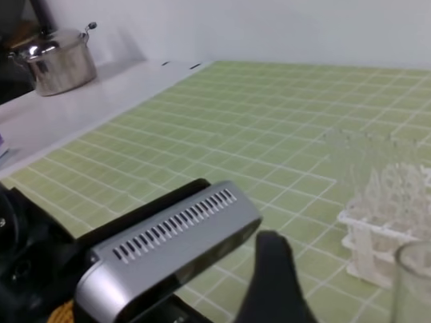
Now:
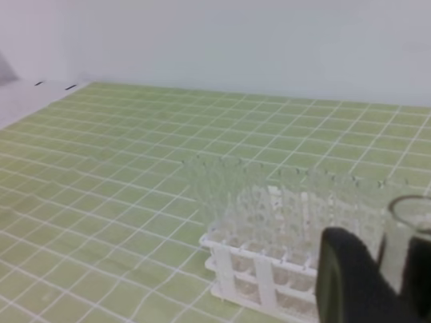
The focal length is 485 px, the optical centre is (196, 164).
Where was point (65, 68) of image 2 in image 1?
[190, 47]
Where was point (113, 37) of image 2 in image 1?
[238, 14]
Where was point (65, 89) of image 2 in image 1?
[190, 68]
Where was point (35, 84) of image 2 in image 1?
[162, 64]
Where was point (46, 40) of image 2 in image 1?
[173, 20]
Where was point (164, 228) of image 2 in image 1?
[293, 204]
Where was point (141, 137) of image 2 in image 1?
[267, 113]
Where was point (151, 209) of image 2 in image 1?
[279, 185]
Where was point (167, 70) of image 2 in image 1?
[293, 46]
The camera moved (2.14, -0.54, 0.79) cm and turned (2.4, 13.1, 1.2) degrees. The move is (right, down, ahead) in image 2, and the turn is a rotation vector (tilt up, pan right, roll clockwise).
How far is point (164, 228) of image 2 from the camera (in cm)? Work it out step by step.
Same point in image 1: (293, 204)
Lens distortion: small
Corrected for the turn = (293, 204) rotated by (-2.4, -13.1, -1.2) degrees = (182, 223)
Disparity in x = 182 - 164 = 18 px
Pixels from centre = 182 - 196 = -14 px
Depth = (focal length · move right - pixels from centre · move ahead) / disparity = (485 · 2.14 - (-14) · 0.79) / 18 = (1037.9 - (-11.06)) / 18 = 1048.96 / 18 = 58.3 cm
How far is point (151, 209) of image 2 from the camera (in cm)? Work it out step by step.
Same point in image 1: (279, 185)
Lens distortion: small
Corrected for the turn = (279, 185) rotated by (-2.4, -13.1, -1.2) degrees = (168, 205)
Disparity in x = 168 - 151 = 17 px
Pixels from centre = 168 - 196 = -28 px
Depth = (focal length · move right - pixels from centre · move ahead) / disparity = (485 · 2.14 - (-28) · 0.79) / 17 = (1037.9 - (-22.12)) / 17 = 1060.02 / 17 = 62.4 cm
